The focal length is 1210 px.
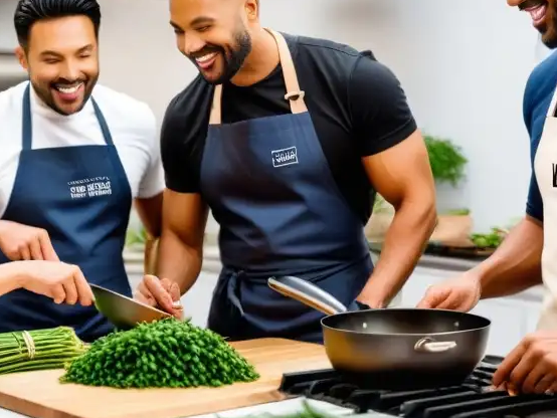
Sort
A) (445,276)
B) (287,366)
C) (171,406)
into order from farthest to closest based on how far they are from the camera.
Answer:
(445,276)
(287,366)
(171,406)

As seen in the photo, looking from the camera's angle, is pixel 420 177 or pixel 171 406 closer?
pixel 171 406

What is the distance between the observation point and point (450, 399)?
6.47 ft

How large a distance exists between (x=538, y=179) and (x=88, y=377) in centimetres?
95

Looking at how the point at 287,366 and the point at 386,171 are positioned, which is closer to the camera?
the point at 287,366

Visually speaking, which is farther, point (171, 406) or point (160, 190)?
point (160, 190)

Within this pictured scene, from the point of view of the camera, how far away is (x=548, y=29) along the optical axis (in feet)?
7.11

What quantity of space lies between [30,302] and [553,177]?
1.37 m

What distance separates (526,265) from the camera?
2.53 metres

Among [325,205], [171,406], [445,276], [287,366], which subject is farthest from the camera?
[445,276]

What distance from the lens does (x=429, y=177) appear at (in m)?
3.02

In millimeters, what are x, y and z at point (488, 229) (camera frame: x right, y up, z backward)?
(910, -89, -5257)

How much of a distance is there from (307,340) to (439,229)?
205cm

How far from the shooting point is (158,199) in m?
3.29

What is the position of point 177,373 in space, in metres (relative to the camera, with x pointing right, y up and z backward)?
(-0.19, -0.30, -2.23)

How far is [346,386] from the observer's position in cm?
210

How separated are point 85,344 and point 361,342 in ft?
2.84

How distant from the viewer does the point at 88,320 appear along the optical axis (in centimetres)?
303

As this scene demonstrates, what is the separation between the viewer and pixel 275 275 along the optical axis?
2950 millimetres

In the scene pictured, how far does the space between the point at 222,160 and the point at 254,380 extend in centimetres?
82

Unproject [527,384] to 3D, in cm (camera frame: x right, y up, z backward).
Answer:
(39, -27, -188)

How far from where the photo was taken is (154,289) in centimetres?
277

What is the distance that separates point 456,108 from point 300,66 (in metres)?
2.48
